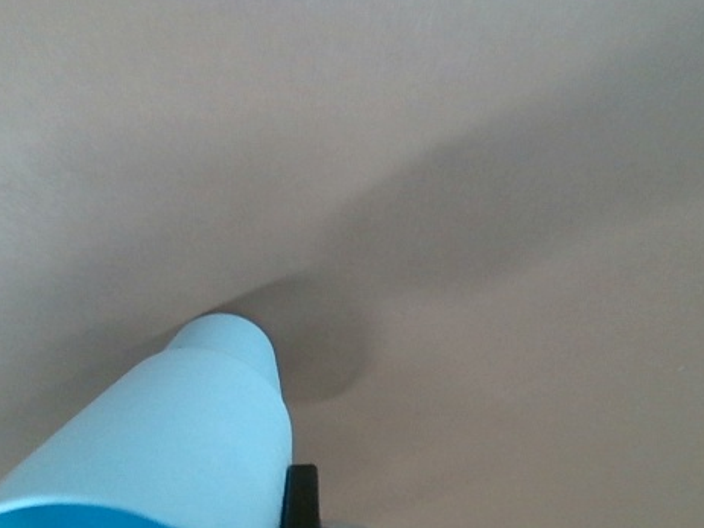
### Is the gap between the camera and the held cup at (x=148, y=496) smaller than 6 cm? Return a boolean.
false

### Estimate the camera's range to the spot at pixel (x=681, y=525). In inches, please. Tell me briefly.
The spot at pixel (x=681, y=525) sits 15.0 in from the camera.

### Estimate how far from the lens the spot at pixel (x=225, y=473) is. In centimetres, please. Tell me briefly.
The spot at pixel (x=225, y=473) lies at roughly 12.2 cm from the camera.

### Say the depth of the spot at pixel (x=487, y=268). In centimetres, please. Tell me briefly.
In camera coordinates, the spot at pixel (x=487, y=268) has a depth of 31.1 cm.

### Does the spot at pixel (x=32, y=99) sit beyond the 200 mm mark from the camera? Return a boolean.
true

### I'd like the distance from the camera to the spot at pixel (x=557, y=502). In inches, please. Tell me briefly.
The spot at pixel (x=557, y=502) is at a depth of 14.5 in.

